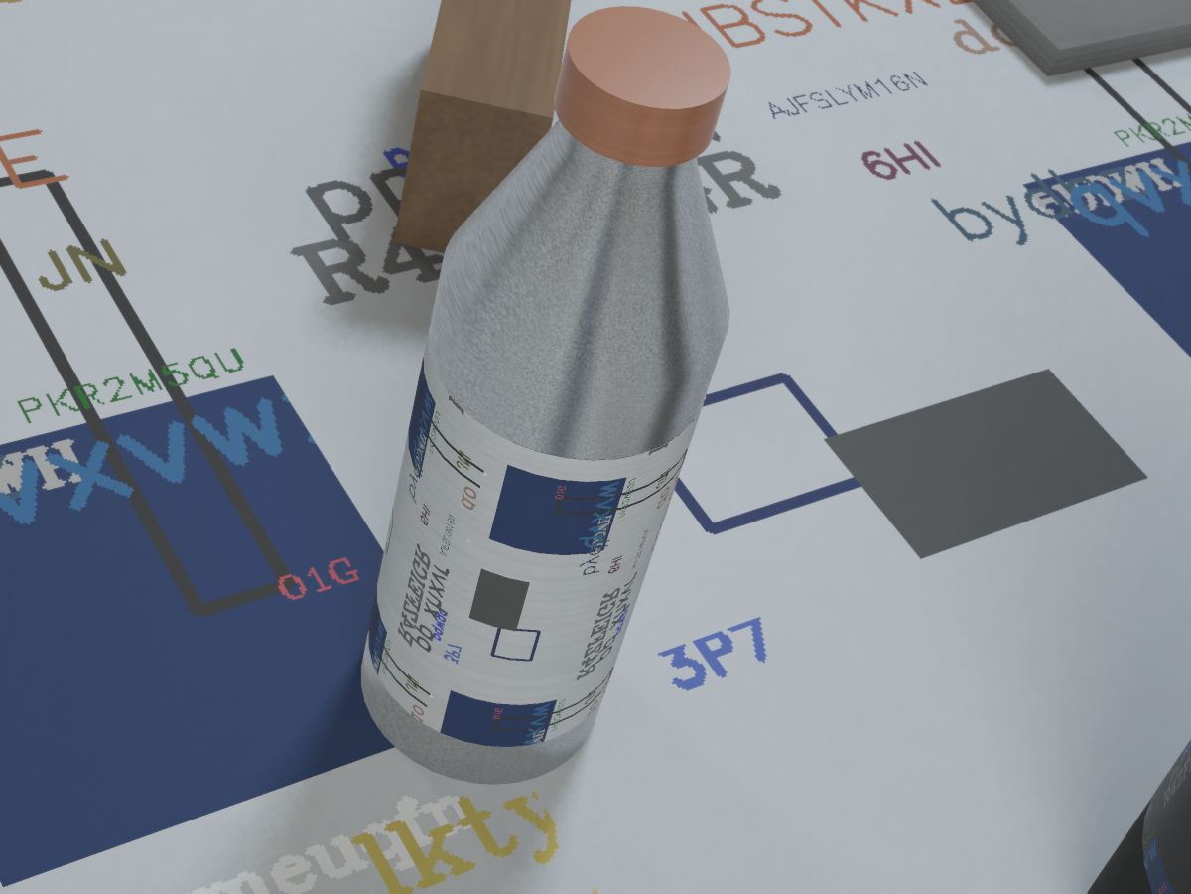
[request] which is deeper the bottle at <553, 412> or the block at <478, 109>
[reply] The block
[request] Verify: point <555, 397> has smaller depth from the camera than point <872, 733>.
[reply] Yes
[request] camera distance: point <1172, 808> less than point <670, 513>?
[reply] Yes
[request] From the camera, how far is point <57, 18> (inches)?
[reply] About 25.7 inches
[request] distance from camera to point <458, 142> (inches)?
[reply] About 23.1 inches
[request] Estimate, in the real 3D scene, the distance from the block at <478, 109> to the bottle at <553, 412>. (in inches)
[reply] About 7.7 inches
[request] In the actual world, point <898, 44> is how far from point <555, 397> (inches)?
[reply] About 14.9 inches
